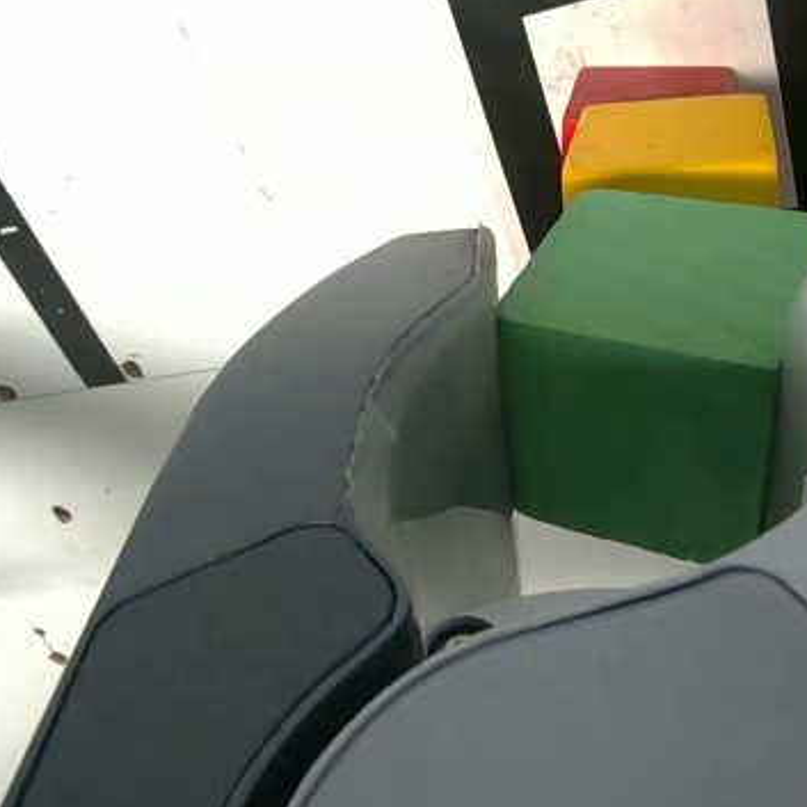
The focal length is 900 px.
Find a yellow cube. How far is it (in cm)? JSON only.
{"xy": [707, 147], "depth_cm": 17.1}
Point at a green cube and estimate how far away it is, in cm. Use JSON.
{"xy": [670, 421], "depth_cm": 11.3}
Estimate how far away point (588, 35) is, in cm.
23.6
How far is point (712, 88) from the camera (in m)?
0.228
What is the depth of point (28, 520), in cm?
40.0
